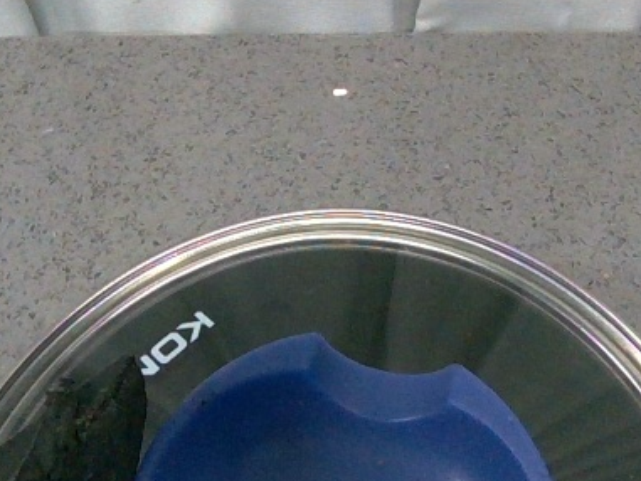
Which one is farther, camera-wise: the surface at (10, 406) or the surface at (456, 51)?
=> Given the surface at (10, 406) and the surface at (456, 51), the farther one from the lens is the surface at (456, 51).
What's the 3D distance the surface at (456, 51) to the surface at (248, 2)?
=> The surface at (248, 2) lies at a distance from the surface at (456, 51) of about 10.7 cm.
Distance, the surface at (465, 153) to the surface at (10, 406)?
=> The distance separating the surface at (465, 153) and the surface at (10, 406) is roughly 21.7 cm.
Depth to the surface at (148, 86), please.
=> The camera is separated from the surface at (148, 86) by 33.0 cm.
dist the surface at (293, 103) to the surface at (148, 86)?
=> From the surface at (293, 103) to the surface at (148, 86) it is 7.1 cm.
